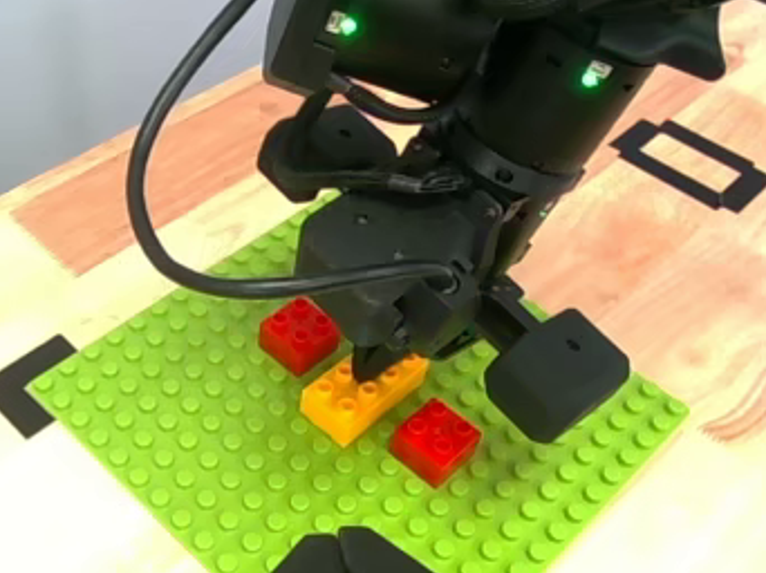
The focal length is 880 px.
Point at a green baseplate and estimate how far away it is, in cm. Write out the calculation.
Position in the image: (178, 401)
Edge pixels: (50, 410), (593, 516)
Apparent size = sqrt((593 - 50)^2 + (516 - 410)^2) = 553 px
Actual size ≈ 27.8 cm
Distance from the camera = focal length * actual size / apparent size = 880 * 27.8 / 553 = 44.2 cm
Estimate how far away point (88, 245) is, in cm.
54.0
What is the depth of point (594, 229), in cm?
56.5
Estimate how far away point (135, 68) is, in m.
1.280
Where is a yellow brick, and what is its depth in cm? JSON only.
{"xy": [341, 406], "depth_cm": 43.9}
